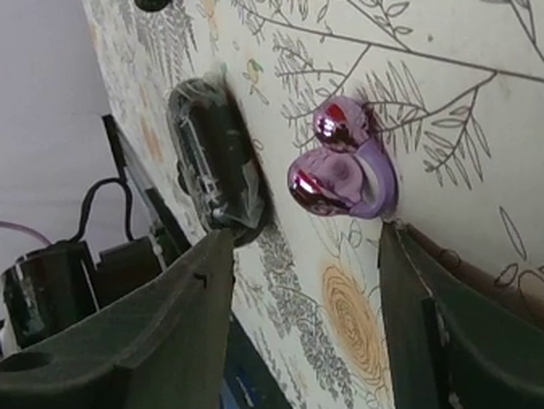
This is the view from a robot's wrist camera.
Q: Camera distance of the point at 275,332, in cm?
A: 30.2 cm
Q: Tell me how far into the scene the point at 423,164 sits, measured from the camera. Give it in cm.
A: 12.7 cm
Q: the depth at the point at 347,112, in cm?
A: 13.9 cm
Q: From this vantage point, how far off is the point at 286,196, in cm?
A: 22.0 cm
